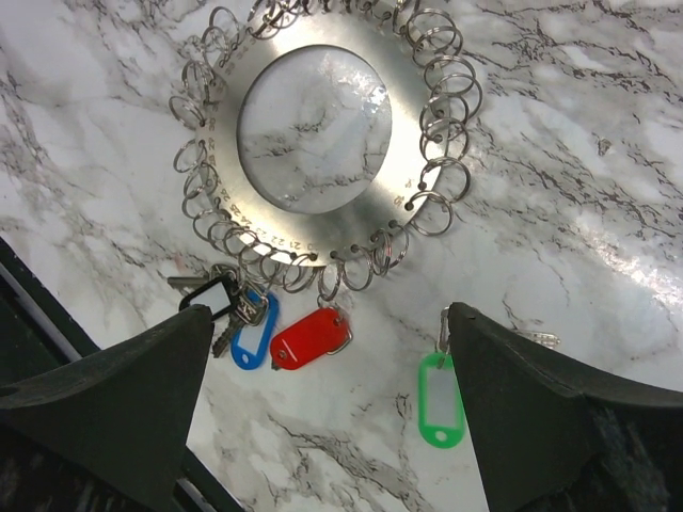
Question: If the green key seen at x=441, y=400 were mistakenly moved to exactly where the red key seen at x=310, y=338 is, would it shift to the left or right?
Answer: left

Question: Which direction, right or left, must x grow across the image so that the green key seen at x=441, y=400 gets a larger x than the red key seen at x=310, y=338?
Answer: right

